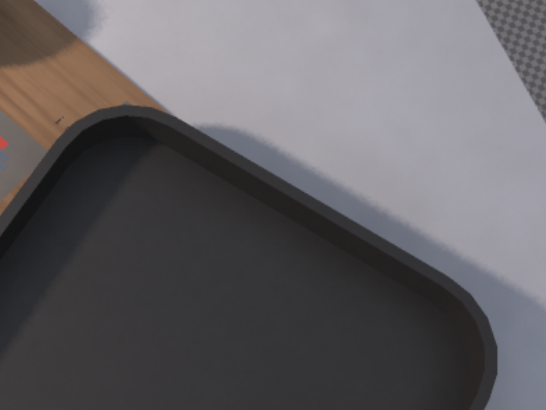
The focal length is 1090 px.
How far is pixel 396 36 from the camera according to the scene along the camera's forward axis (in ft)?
2.64

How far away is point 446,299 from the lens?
70.8 cm

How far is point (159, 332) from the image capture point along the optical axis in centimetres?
69.7

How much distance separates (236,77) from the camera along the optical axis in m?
0.78

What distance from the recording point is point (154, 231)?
2.367 feet

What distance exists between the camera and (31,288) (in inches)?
27.43

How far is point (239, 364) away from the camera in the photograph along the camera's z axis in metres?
0.70
